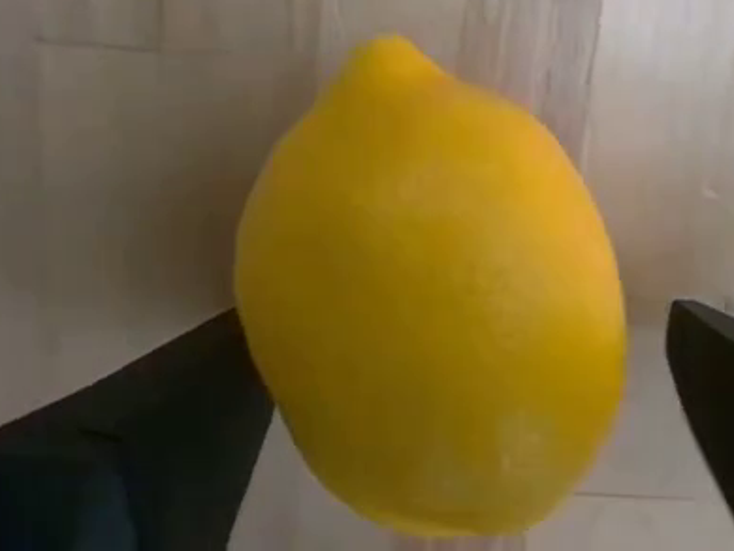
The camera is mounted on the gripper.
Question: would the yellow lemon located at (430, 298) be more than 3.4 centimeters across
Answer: yep

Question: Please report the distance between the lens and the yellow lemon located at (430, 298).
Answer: ~6.5 centimeters

